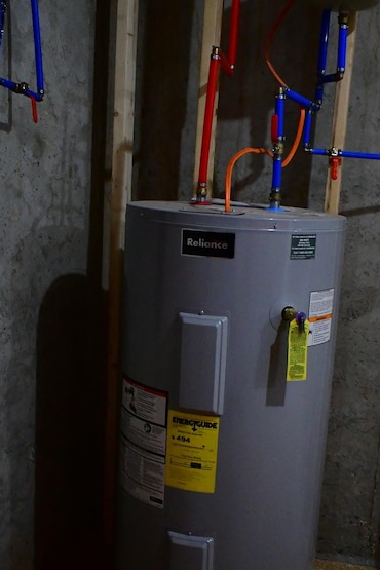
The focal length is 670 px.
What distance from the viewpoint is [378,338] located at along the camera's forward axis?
2.19 m

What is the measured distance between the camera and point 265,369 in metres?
1.58

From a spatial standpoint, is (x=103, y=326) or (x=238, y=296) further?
(x=103, y=326)

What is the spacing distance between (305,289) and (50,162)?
860 millimetres

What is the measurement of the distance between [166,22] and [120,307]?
3.10 ft

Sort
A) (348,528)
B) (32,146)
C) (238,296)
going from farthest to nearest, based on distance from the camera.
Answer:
1. (348,528)
2. (32,146)
3. (238,296)

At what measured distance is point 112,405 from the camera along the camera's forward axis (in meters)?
2.20

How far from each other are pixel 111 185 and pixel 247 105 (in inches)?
20.2

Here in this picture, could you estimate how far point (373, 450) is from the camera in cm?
223

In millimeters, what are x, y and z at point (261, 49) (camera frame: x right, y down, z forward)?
(230, -746, 2177)

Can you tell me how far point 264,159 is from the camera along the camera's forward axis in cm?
221

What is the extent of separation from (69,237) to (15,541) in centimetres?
92

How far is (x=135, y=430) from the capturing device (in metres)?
1.71

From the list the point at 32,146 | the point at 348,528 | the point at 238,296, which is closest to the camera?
the point at 238,296

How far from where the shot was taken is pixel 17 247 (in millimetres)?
1840

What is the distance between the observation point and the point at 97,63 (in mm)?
2225

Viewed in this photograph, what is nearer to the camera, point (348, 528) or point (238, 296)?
point (238, 296)

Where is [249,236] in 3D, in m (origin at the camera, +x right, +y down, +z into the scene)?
(0.13, -0.11, 1.51)

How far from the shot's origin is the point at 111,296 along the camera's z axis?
7.04ft

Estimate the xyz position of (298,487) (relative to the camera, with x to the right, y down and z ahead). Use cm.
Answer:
(28, 52, 169)

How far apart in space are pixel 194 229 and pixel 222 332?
0.24 meters

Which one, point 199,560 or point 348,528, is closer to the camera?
point 199,560

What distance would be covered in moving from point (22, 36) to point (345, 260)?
116cm
